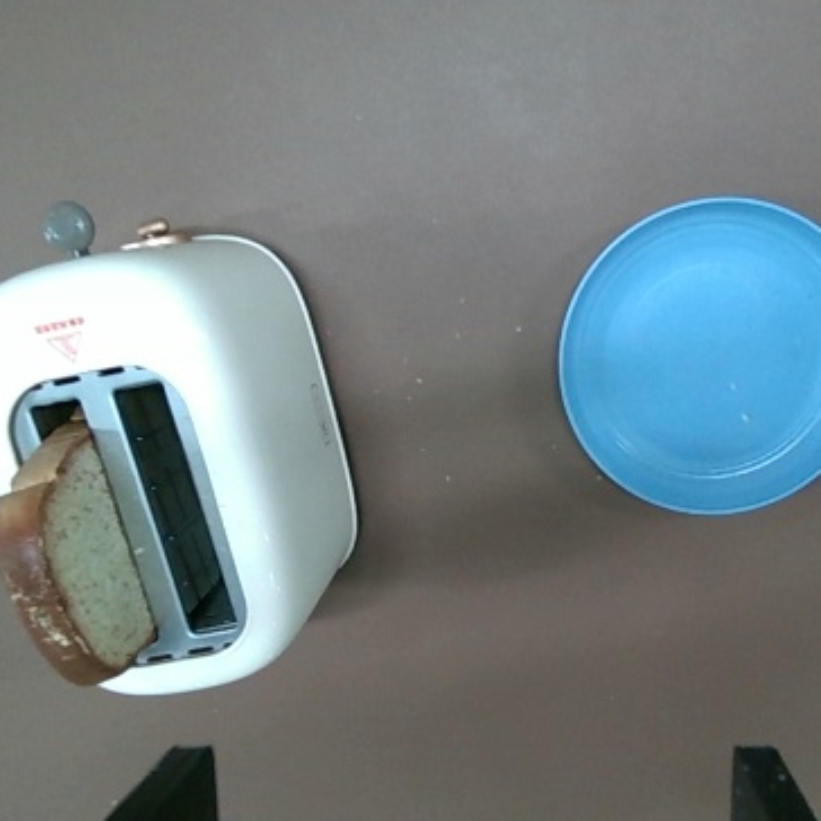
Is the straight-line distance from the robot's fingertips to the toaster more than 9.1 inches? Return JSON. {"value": true}
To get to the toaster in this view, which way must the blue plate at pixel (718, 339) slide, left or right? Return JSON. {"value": "left"}
